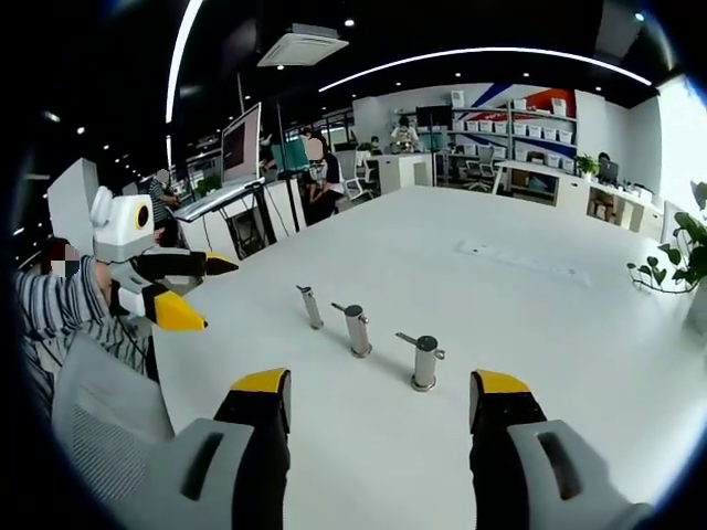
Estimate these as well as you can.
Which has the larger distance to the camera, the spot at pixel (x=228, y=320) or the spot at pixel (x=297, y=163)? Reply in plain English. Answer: Looks like the spot at pixel (x=297, y=163).
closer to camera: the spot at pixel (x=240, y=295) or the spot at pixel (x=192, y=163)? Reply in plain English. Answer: The spot at pixel (x=240, y=295) is nearer.
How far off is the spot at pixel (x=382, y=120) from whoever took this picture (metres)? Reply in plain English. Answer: I'd say 5.21m.
